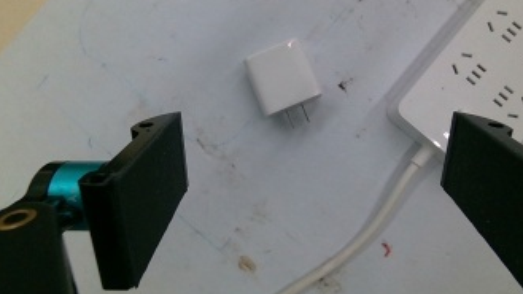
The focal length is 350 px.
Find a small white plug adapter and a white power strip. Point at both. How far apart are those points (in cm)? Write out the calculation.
Small white plug adapter: pixel (283, 80), depth ≈ 26.3 cm
White power strip: pixel (511, 61), depth ≈ 25.3 cm
Gap in the image plane ≈ 16.9 cm
Depth gap = 26.3 - 25.3 = 1.0 cm
Distance = √(gap in the image plane² + depth gap²) = √(16.9² + 1.0²) = 16.9 cm
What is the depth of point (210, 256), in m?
0.279
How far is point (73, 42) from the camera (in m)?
0.294
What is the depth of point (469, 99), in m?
0.253
